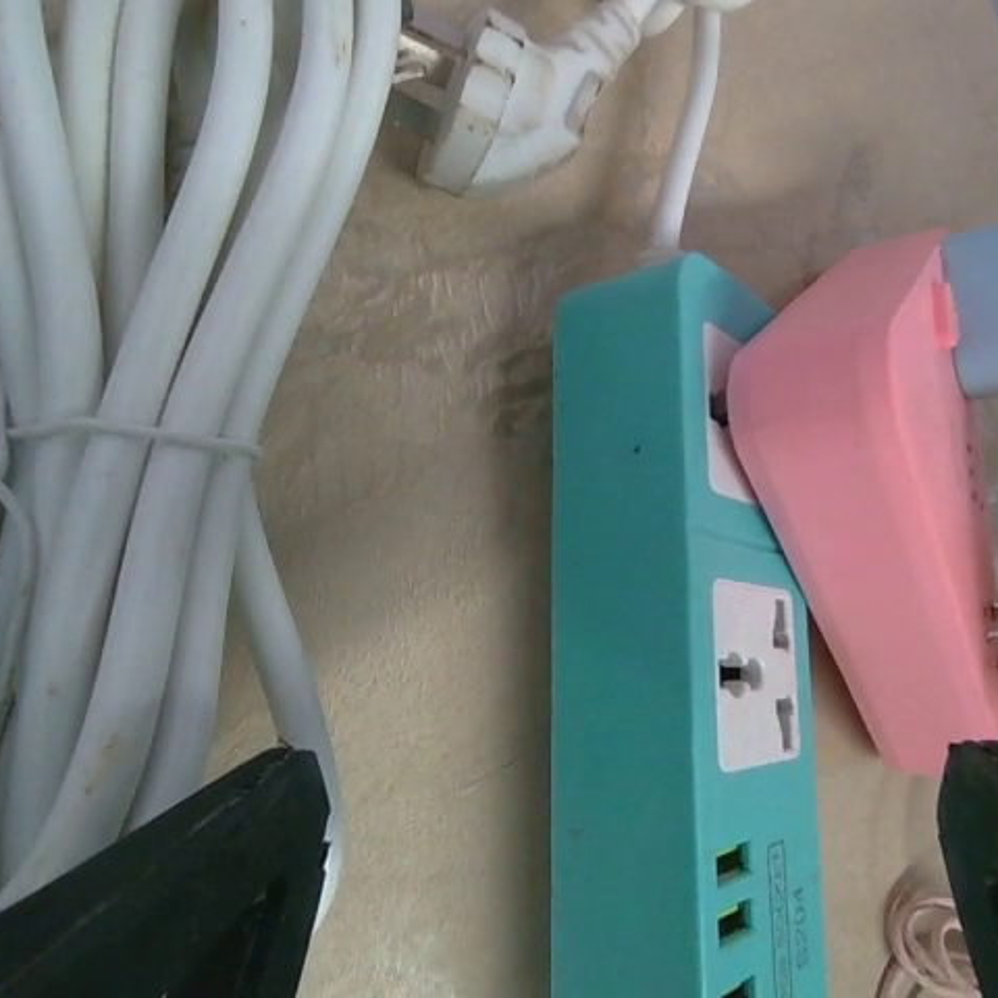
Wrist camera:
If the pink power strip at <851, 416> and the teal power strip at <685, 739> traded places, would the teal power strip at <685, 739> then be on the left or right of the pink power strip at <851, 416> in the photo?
Right
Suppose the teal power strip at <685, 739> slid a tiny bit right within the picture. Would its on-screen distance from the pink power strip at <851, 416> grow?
No
